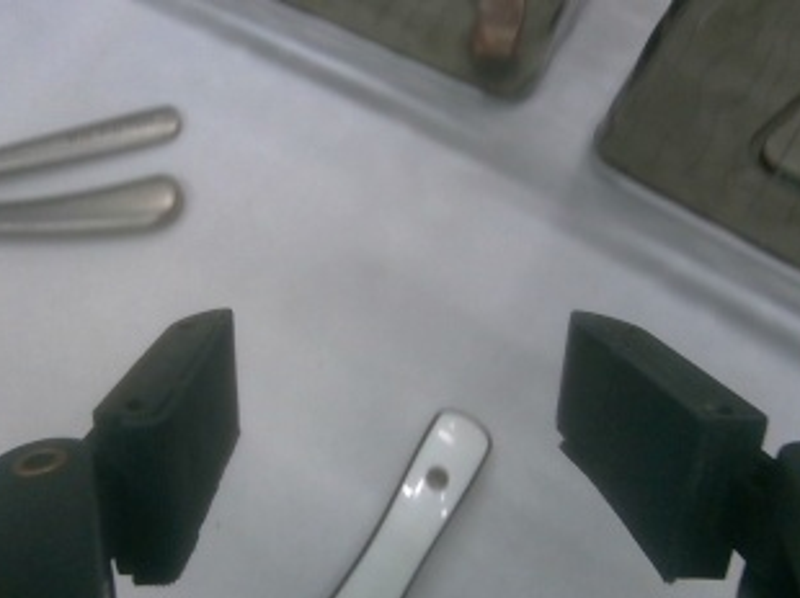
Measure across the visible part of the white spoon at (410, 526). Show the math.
Physical size ≈ 1.4 cm
Edges: (387, 513), (434, 540)
Size in the image = √((434 - 387)² + (540 - 513)²) = 54 px
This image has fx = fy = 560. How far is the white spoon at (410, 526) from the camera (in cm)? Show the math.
Depth = focal length × physical size / size in the image = 560 × 1.4 / 54 = 14.5 cm
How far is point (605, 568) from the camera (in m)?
0.15
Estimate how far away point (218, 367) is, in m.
0.09
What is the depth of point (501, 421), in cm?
15.9
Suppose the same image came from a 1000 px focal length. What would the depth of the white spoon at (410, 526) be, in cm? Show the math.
Depth = focal length × physical size / size in the image = 1000 × 1.4 / 54 = 25.9 cm
